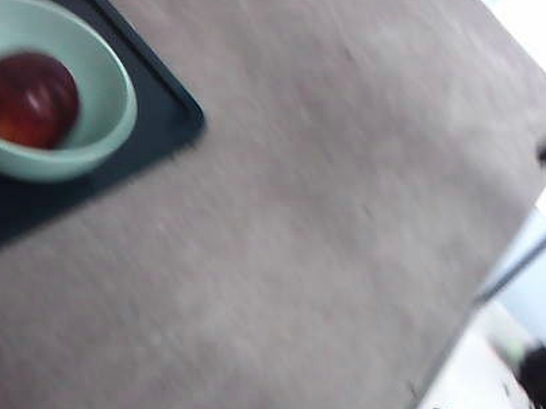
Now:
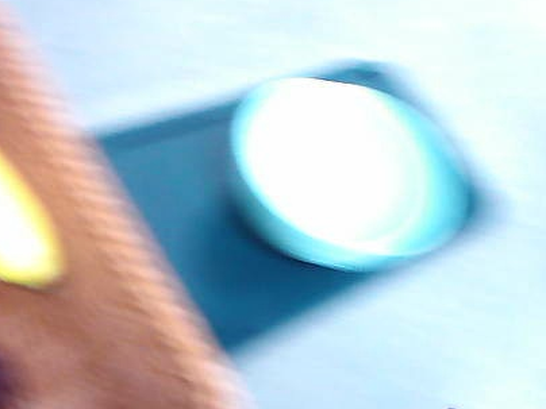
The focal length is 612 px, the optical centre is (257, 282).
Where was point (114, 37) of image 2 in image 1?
out of view
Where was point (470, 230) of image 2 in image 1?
[198, 147]
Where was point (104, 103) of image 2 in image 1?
out of view
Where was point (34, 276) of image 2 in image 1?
out of view
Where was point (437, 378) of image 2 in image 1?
[163, 281]
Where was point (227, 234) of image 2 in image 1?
out of view
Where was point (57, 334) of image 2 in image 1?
out of view
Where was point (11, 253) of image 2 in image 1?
out of view
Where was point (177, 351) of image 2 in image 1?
out of view
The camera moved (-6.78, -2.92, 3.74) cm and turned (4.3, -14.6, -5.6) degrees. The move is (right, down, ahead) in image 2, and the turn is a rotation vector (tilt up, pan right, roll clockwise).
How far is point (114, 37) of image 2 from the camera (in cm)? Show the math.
Same point in image 1: out of view, so can't triangulate
Depth by eye ≈ 42.1 cm
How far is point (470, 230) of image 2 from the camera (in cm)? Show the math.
Same point in image 1: (198, 147)
Lens distortion: small
With the camera's turn undone = (198, 147) rotated by (-4.3, 14.6, 5.6) degrees = (366, 196)
Disparity in x = 366 − 470 = -104 px
Pixels from centre = 366 − 257 = 109 px
Depth = (focal length × move right − pixels from centre × move ahead) / disparity = (612 × (-6.78) − 109 × 3.74) / (-104) = (-4149.36 − 407.66) / (-104) = -4557.02 / (-104) = 43.8 cm
